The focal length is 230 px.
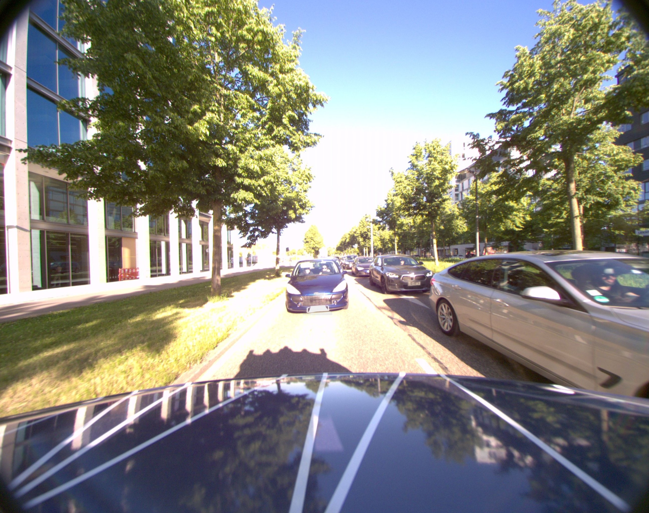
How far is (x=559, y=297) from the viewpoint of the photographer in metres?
2.25

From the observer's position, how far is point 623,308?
267 cm

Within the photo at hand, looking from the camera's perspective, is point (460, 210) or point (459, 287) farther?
point (460, 210)

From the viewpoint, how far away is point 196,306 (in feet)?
26.4

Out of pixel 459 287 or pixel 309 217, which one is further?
pixel 309 217

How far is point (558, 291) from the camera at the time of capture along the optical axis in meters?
2.30

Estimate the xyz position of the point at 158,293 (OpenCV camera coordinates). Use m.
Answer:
(-8.39, 1.74, 11.44)

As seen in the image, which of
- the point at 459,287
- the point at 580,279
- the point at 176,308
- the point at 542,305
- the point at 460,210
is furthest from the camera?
the point at 460,210

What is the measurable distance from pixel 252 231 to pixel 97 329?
39.3 feet

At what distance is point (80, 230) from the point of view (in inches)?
595

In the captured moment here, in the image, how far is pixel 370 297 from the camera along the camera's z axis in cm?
888

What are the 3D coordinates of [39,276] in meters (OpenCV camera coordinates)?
(-18.15, 1.08, 14.45)

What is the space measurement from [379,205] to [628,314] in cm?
2645

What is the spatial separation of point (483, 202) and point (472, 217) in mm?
2176

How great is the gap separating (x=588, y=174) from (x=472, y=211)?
11328 millimetres

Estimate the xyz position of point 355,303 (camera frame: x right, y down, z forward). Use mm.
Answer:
(1008, 1499, 7671)

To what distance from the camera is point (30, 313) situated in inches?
295

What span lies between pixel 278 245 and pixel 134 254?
41.9 ft

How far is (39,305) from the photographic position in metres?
8.67

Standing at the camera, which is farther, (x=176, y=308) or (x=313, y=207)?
(x=313, y=207)

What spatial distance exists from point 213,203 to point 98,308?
5.85m

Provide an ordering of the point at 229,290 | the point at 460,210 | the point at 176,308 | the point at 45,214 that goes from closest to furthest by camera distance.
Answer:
the point at 176,308, the point at 229,290, the point at 45,214, the point at 460,210

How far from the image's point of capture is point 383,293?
28.8ft
